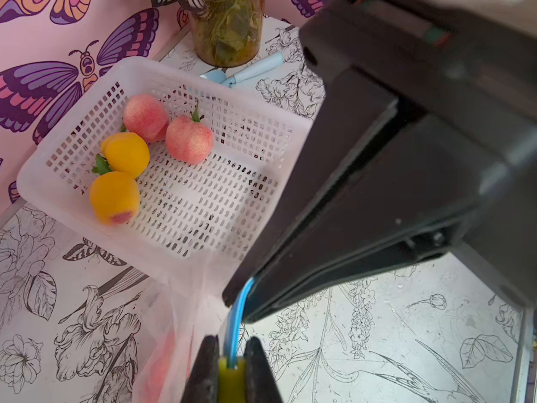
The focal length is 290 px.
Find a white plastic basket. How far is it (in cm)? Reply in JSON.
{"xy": [207, 206], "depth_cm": 46.3}
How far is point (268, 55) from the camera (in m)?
0.617
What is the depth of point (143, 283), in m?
0.417
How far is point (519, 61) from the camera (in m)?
0.068
